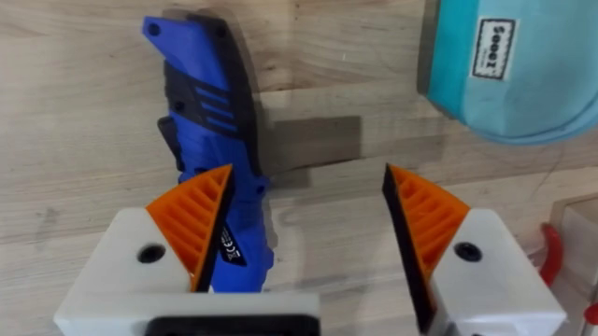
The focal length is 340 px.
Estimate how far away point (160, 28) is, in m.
0.175
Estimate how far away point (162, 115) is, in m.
0.222
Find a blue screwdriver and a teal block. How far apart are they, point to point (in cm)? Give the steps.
Blue screwdriver: at (210, 111), depth ≈ 18.7 cm
Teal block: at (514, 64), depth ≈ 17.9 cm
Difference in the image plane ≈ 16.3 cm
Depth difference = 18.7 − 17.9 = 0.8 cm
Total distance = √(difference in the image plane² + depth difference²) = √(16.3² + 0.8²) = 16.3 cm
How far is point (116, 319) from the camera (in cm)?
9.3
